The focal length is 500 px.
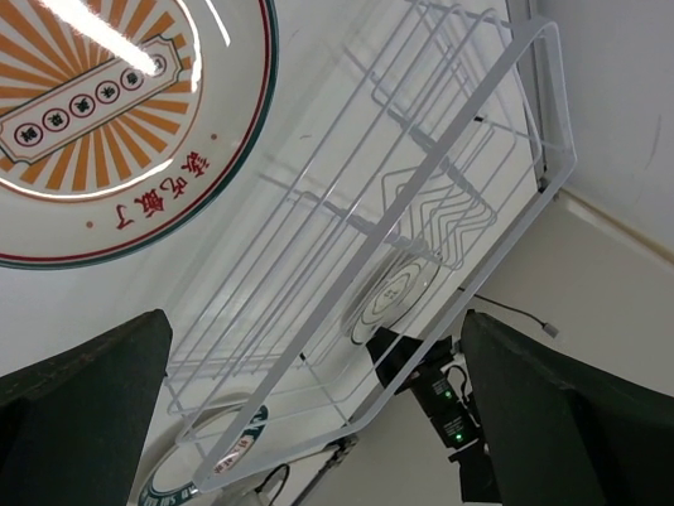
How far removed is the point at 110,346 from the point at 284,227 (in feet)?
1.078

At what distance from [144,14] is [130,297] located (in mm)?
197

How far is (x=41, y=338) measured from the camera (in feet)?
1.052

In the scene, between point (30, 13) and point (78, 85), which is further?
point (78, 85)

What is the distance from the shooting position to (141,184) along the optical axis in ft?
0.963

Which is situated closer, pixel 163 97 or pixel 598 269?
pixel 163 97

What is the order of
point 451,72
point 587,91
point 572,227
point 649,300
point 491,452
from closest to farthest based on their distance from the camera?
point 491,452 < point 451,72 < point 587,91 < point 649,300 < point 572,227

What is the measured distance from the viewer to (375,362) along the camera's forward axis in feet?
2.504

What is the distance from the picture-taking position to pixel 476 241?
0.861 meters

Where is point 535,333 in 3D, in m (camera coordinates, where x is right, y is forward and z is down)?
(0.452, 1.122, 0.184)

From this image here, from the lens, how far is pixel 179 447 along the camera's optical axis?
0.553m

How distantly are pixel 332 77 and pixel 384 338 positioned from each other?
479mm

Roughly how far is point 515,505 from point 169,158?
0.262 metres

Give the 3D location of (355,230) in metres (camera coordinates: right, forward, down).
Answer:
(0.019, 0.524, -0.024)

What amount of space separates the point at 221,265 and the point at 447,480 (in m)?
0.907

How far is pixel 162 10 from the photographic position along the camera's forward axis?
240 millimetres

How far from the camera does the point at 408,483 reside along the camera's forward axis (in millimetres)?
1123

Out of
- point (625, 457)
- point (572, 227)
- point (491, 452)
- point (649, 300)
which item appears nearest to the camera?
point (625, 457)

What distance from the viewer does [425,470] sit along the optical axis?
1.114 m

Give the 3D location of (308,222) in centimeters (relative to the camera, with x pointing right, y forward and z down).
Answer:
(-2.6, 44.9, -2.7)

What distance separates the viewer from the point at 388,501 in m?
1.133

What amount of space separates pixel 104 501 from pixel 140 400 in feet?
0.083

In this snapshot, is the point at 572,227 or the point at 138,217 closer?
the point at 138,217
